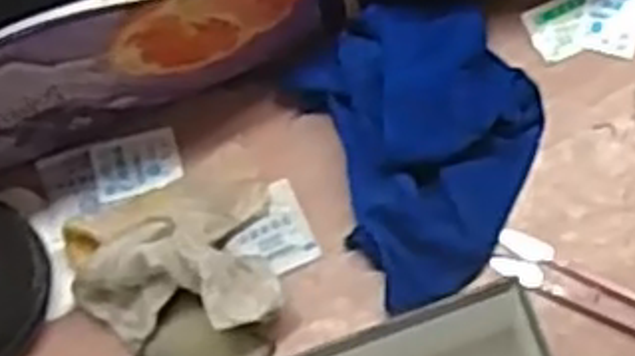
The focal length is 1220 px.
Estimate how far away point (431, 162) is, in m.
0.627
